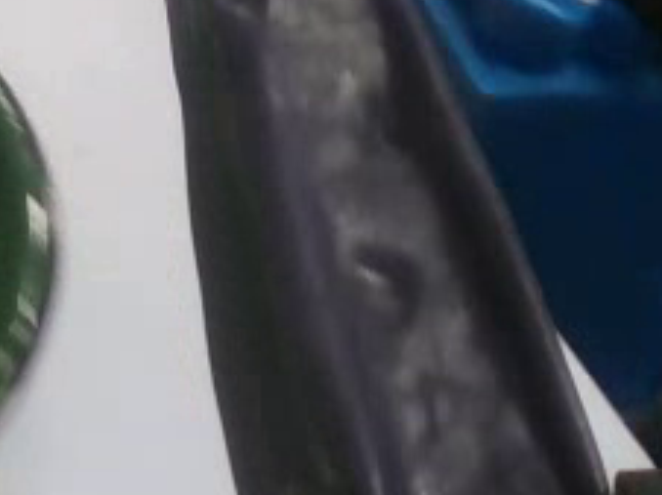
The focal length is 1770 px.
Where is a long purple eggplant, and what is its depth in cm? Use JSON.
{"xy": [417, 473], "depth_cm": 17.9}
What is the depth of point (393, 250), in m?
0.190
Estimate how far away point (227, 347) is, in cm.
20.1
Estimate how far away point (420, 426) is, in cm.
18.1
